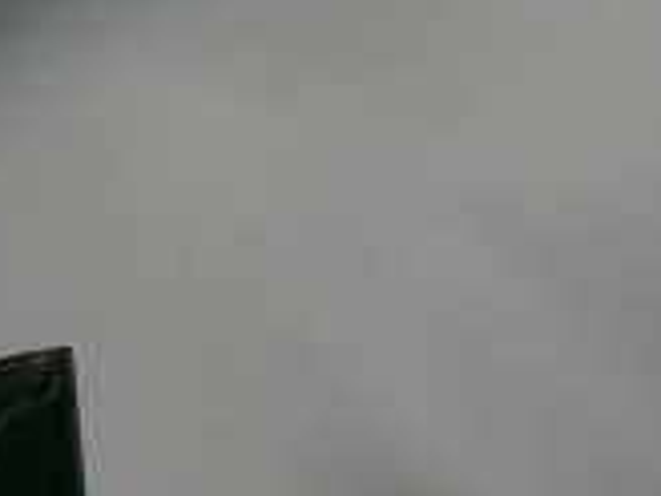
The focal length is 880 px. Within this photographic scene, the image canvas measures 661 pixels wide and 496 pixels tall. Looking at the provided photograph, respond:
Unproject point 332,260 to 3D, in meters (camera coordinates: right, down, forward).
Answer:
(0.001, 0.003, 0.212)

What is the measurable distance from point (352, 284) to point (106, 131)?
11.4 centimetres

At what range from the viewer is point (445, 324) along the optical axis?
0.614 feet

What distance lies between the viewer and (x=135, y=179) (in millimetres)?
259

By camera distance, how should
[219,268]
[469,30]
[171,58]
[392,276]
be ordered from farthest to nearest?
1. [171,58]
2. [469,30]
3. [219,268]
4. [392,276]

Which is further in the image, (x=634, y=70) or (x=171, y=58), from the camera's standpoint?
(x=171, y=58)

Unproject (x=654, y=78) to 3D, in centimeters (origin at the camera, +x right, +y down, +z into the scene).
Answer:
(7.9, -4.1, 21.0)

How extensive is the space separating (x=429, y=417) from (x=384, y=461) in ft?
0.041

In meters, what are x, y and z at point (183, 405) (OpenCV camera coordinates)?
(-0.033, 0.036, 0.199)

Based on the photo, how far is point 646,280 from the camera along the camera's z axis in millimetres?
175

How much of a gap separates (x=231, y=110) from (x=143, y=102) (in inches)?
1.41

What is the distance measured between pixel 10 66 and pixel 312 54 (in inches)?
4.86

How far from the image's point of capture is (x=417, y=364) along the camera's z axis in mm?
183

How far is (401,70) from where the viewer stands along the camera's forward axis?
24.7cm

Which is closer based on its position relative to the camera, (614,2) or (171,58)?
(614,2)

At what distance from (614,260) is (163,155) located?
13.8 centimetres

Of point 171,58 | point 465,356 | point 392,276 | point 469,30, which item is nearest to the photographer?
point 465,356

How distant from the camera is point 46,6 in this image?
347 millimetres

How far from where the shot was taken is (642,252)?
7.09 inches

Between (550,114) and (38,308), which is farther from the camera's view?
(38,308)

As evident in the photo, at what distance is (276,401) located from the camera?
0.626 feet

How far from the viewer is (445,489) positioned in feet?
0.534

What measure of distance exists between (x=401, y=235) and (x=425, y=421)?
5.1cm
